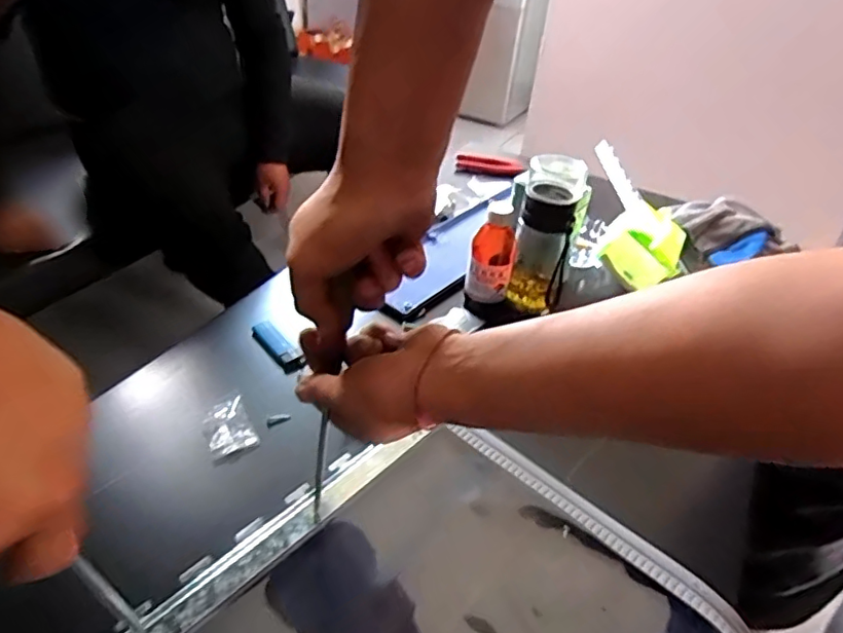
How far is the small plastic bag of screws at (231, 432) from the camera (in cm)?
57.2
